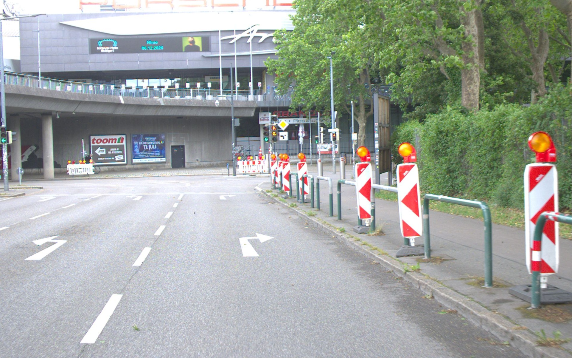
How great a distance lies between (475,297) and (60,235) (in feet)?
39.8

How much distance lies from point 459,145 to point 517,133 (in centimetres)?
456

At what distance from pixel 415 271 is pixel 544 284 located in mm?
2716

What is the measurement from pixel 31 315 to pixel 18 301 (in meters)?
1.05

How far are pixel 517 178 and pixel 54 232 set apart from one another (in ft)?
33.2

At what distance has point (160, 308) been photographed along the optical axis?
10.5m

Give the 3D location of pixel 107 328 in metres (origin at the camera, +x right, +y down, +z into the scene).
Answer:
(-1.60, 1.38, 9.22)

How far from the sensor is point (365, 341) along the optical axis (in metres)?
8.62

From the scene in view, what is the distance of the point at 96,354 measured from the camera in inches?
316

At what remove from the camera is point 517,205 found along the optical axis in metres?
22.0

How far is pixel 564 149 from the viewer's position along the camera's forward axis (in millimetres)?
19879

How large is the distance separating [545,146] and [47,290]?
12.3m

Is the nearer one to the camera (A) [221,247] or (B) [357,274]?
(B) [357,274]

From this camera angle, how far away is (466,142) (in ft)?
87.1

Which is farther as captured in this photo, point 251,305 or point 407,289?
point 407,289

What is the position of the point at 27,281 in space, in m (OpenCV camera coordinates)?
(-3.20, 1.32, 12.75)

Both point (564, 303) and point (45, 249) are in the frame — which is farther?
point (45, 249)

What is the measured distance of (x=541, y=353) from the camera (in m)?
7.52

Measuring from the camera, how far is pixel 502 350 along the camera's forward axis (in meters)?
7.91

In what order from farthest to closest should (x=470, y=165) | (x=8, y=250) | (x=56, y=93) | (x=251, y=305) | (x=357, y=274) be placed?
(x=56, y=93)
(x=470, y=165)
(x=8, y=250)
(x=357, y=274)
(x=251, y=305)

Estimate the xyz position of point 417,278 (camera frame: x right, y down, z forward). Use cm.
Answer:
(158, 122, 1210)

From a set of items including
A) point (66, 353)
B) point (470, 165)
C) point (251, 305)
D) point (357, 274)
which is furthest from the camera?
point (470, 165)

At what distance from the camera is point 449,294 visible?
34.8 feet
